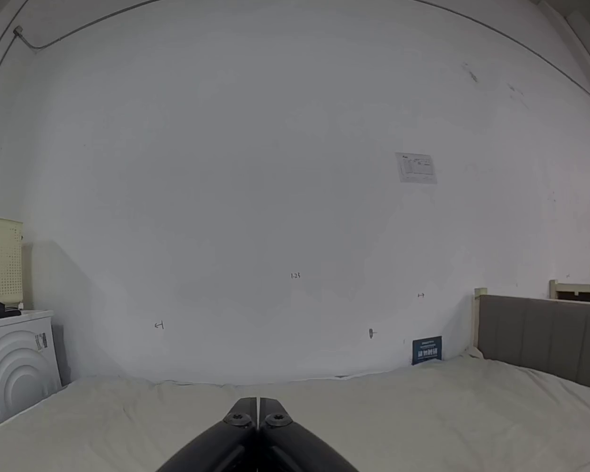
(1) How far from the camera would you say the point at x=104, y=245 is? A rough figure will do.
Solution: roughly 111 cm
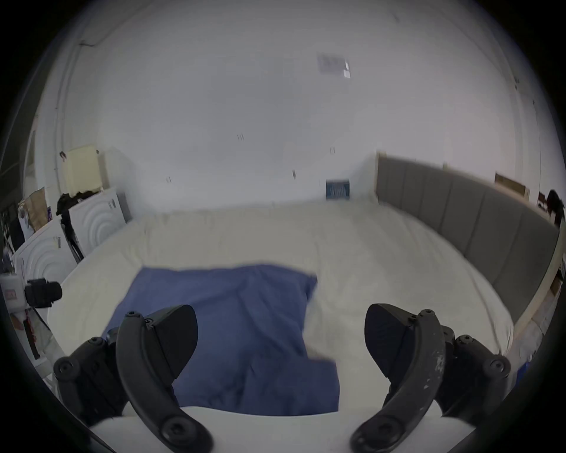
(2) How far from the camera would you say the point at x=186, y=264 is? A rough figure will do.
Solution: roughly 55 cm
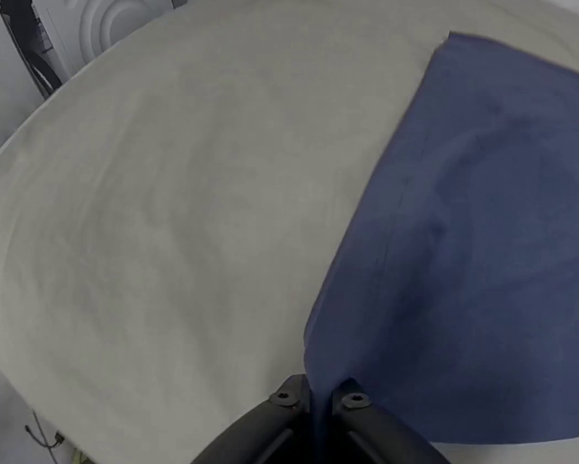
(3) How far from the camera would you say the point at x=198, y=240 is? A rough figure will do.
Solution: roughly 19 cm
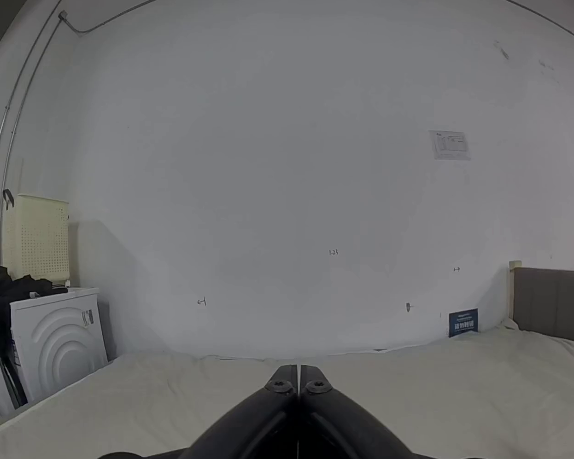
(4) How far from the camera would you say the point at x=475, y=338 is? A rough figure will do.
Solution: roughly 92 cm
